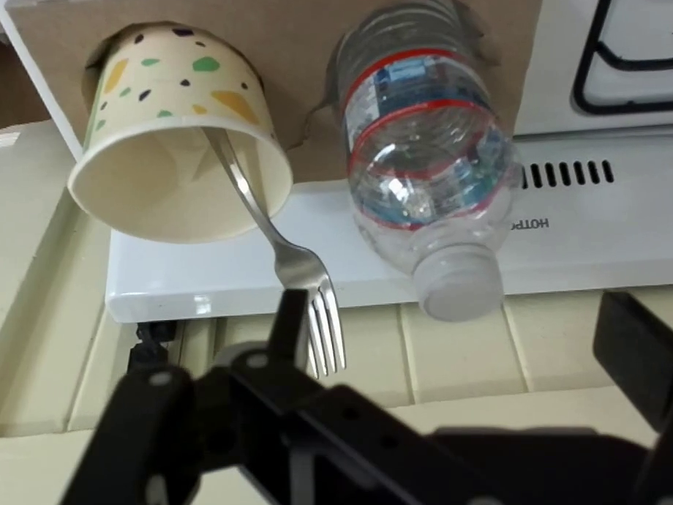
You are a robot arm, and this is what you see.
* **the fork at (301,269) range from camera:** 25.9 centimeters
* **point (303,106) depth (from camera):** 25.9 centimeters
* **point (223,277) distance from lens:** 38.9 centimeters
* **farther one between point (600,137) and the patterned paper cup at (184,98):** Point (600,137)
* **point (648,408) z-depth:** 13.1 centimeters
